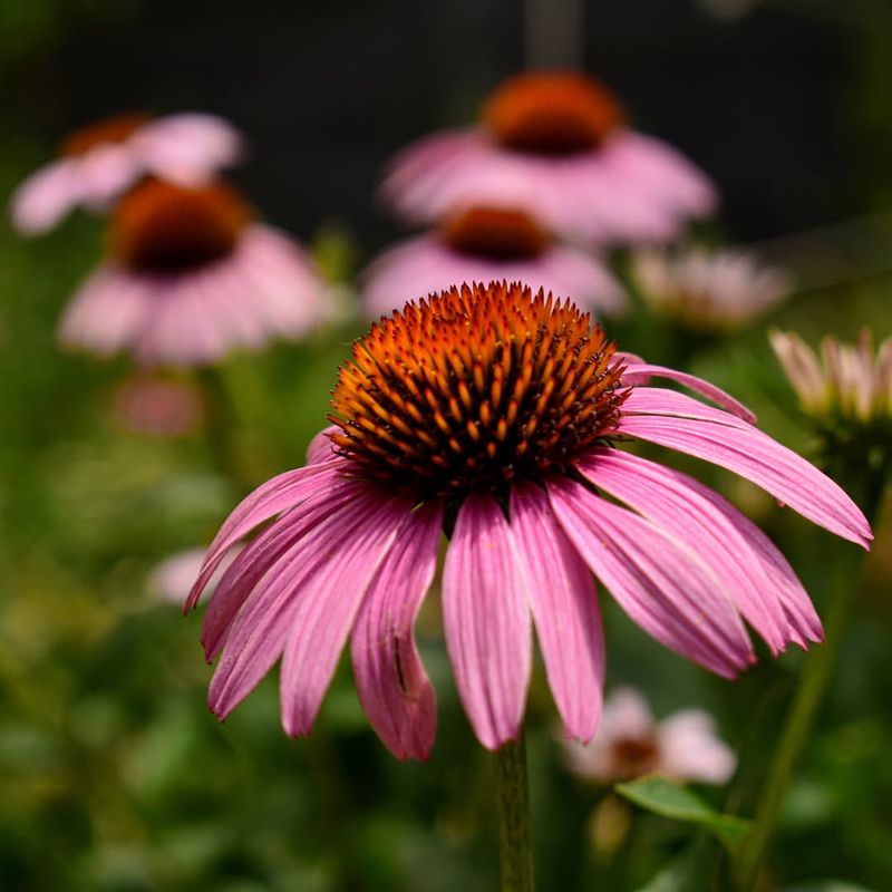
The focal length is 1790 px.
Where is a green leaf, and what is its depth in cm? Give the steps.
Pixel: (682, 807)
Edges: (617, 784), (745, 834)
Apparent size = sqrt((745 - 617)**2 + (834 - 784)**2) = 137 px
Physical size ~ 2.0 cm
Depth = focal length * physical size / apparent size = 1790 * 2.0 / 137 = 26.1 cm
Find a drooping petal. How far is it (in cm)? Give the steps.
Pixel: (487, 619)
Edges: (478, 494), (496, 746)
Apparent size = sqrt((496 - 478)**2 + (746 - 494)**2) = 253 px
Physical size ~ 3.2 cm
Depth = focal length * physical size / apparent size = 1790 * 3.2 / 253 = 22.6 cm
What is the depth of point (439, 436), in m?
0.260
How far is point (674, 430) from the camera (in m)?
0.259
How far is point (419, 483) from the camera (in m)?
0.259
